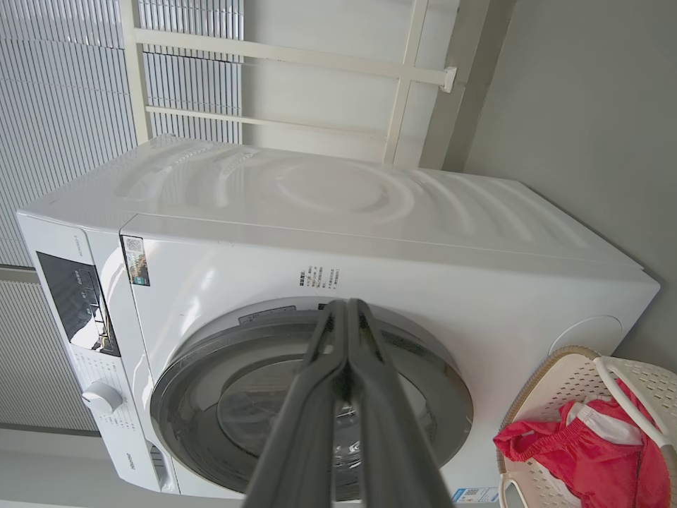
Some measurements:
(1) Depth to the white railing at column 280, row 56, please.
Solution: about 112.5 centimetres
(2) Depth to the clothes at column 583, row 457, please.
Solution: about 43.4 centimetres
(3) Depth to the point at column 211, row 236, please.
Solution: about 39.7 centimetres
